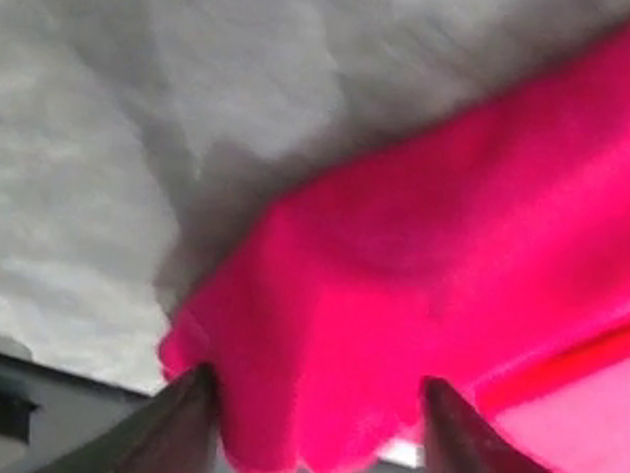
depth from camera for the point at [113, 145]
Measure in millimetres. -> The point at [113, 145] sits about 120 mm away.
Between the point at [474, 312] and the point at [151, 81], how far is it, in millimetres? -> Roughly 70 mm.
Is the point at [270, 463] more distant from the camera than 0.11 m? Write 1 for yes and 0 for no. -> 1
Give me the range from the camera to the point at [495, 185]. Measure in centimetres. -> The point at [495, 185] sits about 12 cm away.
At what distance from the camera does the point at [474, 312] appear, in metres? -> 0.15 m from the camera.
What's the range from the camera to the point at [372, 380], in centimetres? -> Roughly 16 cm.
